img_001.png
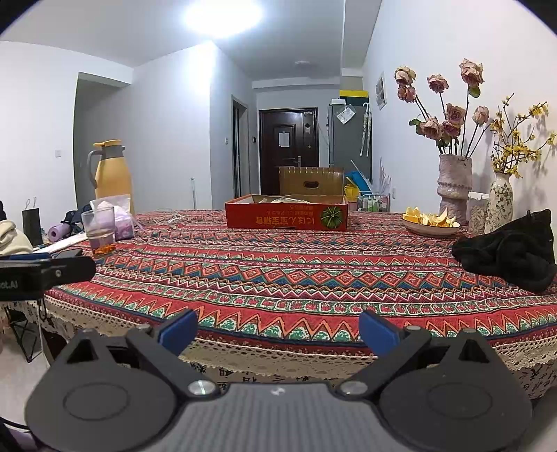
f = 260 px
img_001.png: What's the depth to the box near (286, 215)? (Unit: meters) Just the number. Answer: 0.65
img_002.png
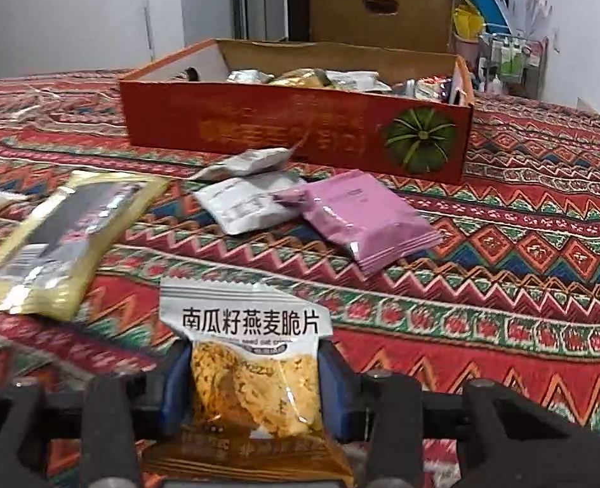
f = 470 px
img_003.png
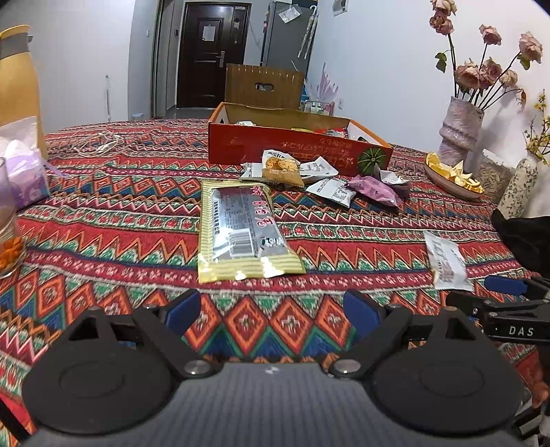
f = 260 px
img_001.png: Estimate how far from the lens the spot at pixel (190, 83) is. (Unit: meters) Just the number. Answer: 2.61
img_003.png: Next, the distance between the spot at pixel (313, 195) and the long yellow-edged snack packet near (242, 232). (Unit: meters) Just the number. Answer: 0.15
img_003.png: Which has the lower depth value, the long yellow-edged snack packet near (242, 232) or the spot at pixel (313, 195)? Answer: long yellow-edged snack packet near (242, 232)
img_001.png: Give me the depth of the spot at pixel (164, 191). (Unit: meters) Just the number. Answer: 3.10
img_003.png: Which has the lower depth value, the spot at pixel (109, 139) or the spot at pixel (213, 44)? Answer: spot at pixel (109, 139)
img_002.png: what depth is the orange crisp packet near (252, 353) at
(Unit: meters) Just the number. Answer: 0.13
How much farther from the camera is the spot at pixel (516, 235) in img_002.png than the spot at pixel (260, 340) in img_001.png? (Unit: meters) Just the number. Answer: 0.07
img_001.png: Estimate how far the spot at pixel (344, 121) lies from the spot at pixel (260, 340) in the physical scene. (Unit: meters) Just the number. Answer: 3.27
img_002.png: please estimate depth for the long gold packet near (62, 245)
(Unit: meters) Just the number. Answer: 0.27
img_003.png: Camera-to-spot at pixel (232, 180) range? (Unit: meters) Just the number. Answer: 0.36
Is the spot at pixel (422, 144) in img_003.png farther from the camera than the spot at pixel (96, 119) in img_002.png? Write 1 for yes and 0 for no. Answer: 1
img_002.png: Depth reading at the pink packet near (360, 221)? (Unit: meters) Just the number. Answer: 0.28
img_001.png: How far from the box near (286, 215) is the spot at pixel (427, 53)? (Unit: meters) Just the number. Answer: 1.23
